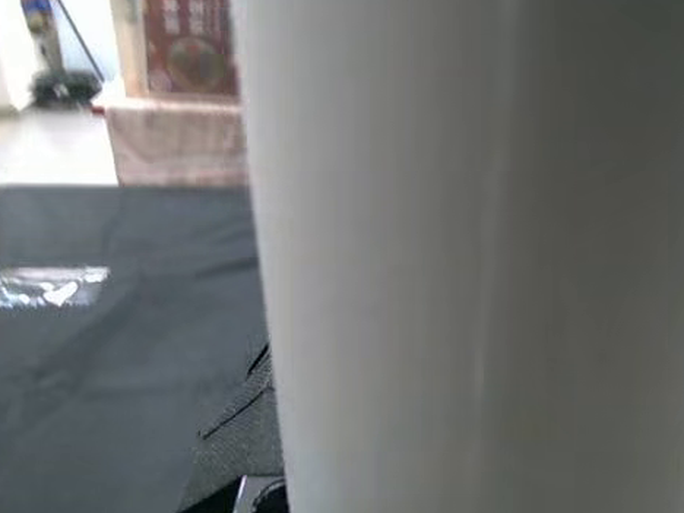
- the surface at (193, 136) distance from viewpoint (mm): 1058
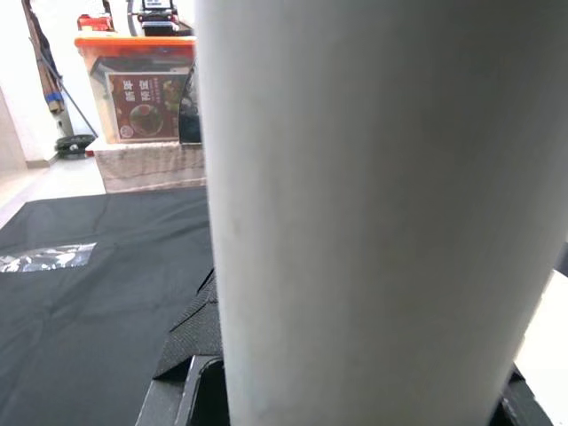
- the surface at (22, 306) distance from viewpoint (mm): 393
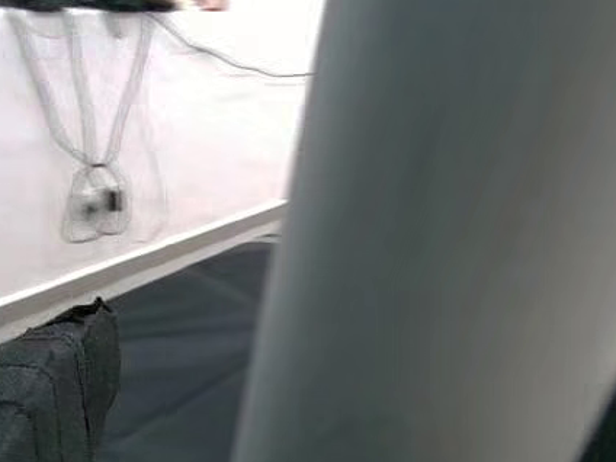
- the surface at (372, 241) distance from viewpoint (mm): 63
